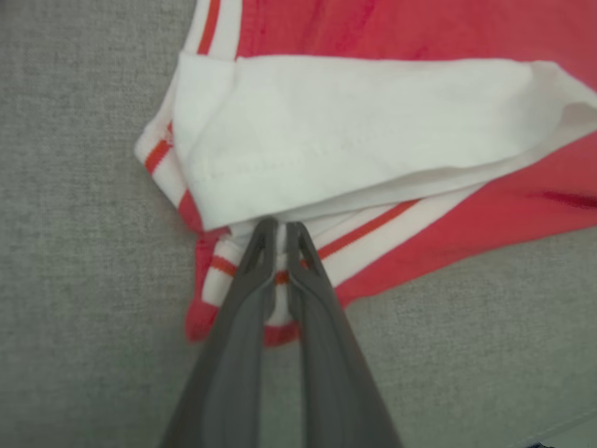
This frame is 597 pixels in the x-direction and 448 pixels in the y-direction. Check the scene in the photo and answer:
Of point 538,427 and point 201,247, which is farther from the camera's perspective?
point 538,427

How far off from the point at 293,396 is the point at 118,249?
71 millimetres

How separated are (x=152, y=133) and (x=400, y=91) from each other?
0.278 feet

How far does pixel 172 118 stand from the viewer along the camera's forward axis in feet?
0.284

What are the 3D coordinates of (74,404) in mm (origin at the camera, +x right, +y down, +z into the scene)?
(-62, 51, 78)

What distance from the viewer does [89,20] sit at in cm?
8.9

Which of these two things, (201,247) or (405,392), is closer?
(201,247)

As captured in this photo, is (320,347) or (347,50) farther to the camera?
(347,50)

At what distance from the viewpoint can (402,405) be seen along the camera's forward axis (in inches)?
4.41

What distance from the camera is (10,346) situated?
0.074 meters

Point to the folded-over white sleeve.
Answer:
[359, 136]

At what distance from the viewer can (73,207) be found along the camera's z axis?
0.081 metres

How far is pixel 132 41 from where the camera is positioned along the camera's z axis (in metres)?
0.093

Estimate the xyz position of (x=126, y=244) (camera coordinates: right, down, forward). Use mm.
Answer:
(-51, 6, 85)

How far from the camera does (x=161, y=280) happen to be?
8.7cm

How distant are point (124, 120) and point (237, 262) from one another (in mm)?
57

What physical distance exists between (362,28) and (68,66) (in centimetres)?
10.6

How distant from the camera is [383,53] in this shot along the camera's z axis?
120 millimetres
